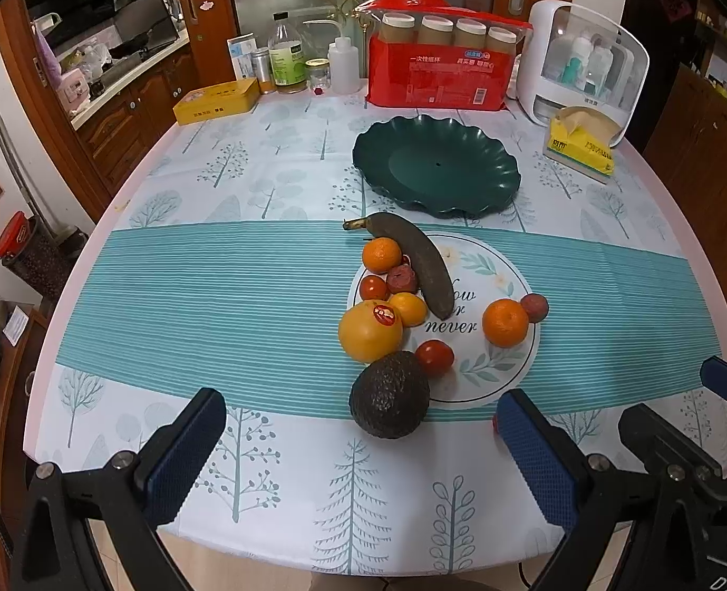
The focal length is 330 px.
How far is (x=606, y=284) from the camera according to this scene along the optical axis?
1.089 feet

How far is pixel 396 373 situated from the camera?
0.229 metres

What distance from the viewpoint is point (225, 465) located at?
0.775 feet

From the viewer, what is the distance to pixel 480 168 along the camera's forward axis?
0.432 metres

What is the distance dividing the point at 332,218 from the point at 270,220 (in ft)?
0.256

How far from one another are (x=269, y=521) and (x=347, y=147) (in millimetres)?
493

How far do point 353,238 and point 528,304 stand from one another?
204mm

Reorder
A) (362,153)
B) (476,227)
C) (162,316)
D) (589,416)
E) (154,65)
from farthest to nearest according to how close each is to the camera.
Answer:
(154,65)
(362,153)
(476,227)
(162,316)
(589,416)

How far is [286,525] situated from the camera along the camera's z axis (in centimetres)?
21.1

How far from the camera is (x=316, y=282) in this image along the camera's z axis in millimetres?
335

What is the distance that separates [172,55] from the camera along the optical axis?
4.142ft

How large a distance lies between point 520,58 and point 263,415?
0.790 m

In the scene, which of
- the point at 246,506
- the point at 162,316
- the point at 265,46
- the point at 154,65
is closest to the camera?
the point at 246,506

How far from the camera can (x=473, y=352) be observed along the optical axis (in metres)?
0.292

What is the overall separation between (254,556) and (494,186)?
0.504m

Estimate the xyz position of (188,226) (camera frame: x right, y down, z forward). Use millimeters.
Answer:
(-235, -94, 387)

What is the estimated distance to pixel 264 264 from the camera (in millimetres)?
349

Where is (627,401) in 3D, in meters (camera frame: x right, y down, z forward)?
(0.289, 0.114, 0.252)

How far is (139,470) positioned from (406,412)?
185 millimetres

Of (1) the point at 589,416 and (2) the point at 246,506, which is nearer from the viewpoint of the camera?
(2) the point at 246,506

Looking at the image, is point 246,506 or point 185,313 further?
point 185,313

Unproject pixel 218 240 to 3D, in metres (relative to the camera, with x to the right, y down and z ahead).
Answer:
(-0.180, -0.069, 0.371)

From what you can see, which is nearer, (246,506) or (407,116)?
(246,506)
